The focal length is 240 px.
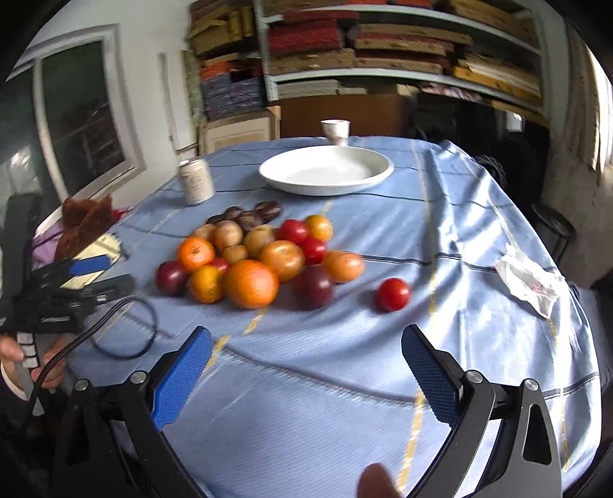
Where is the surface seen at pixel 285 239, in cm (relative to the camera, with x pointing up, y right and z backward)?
(2.3, -2.5, -25.7)

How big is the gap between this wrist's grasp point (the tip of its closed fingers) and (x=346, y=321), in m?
0.075

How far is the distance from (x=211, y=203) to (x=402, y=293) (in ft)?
1.281

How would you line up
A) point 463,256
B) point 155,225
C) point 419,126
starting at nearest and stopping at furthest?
point 463,256
point 155,225
point 419,126

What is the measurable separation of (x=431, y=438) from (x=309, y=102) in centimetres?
160.5

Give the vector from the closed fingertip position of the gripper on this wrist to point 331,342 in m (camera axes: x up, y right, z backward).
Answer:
(-0.029, 0.017, -0.051)

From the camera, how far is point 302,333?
18.7 centimetres

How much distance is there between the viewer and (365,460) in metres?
0.103

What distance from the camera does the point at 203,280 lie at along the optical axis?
20.9 cm

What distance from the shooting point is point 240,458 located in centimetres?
10.3

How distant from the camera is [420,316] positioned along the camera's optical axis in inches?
7.36

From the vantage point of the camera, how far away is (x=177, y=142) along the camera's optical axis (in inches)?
54.22

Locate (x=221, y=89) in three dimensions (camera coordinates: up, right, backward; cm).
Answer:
(131.2, -66.2, -135.9)

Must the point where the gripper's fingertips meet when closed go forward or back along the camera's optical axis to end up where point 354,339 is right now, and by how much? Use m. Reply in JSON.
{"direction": "forward", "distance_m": 0.053}

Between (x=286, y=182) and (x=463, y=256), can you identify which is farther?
(x=286, y=182)

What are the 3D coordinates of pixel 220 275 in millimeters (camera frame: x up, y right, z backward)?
(-14, -87, -222)

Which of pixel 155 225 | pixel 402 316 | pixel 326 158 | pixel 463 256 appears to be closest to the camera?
pixel 402 316

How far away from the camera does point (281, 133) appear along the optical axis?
4.641ft

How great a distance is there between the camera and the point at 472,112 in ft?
2.893

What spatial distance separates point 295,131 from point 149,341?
5.004 feet

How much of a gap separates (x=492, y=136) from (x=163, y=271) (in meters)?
1.592

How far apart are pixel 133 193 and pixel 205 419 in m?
1.566

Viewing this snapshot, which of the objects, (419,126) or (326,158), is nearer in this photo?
(326,158)

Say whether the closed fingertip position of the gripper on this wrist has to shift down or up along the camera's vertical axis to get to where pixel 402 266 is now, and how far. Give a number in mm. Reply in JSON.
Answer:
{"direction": "up", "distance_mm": 31}

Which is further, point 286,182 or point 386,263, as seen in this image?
point 286,182

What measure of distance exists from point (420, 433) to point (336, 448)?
57mm

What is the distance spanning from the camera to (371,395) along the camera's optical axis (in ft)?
0.461
